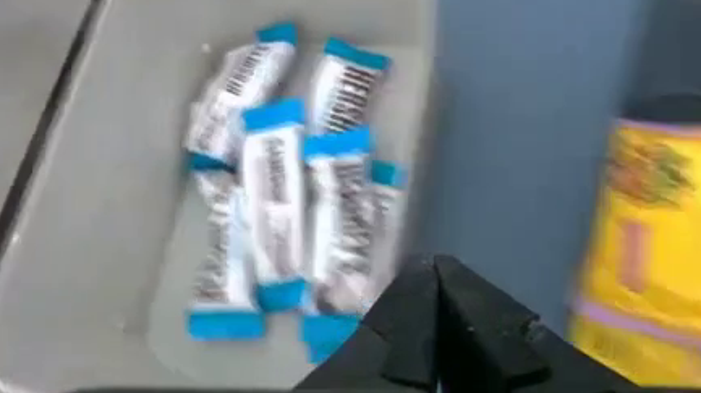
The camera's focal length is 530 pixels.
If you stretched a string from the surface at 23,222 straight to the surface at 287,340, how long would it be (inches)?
About 4.3 inches, straight-line.
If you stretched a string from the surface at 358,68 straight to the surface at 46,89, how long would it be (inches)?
About 61.3 inches, straight-line.
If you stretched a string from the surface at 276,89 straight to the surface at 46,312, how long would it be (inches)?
About 5.2 inches, straight-line.
